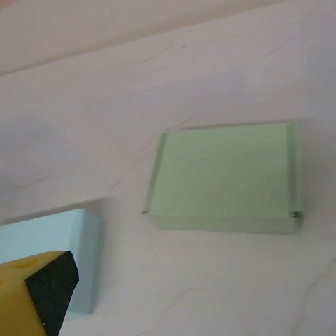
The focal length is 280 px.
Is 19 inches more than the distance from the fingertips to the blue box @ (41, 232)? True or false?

True

